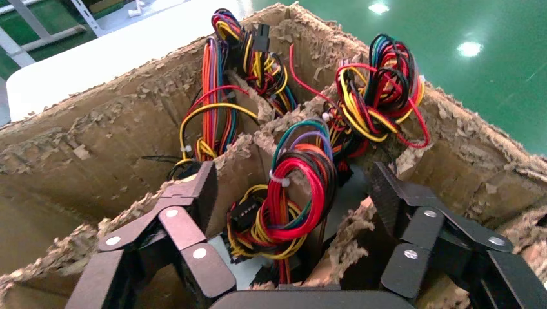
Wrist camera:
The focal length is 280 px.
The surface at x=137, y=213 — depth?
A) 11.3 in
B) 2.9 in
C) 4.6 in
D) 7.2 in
D
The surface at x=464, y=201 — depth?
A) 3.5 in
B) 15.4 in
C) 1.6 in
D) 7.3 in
D
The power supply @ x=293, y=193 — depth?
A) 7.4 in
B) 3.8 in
A
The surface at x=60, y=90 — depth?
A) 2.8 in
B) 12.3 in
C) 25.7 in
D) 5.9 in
C
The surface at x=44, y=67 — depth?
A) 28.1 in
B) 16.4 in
A
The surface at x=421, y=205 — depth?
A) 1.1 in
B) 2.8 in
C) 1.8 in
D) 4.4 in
D
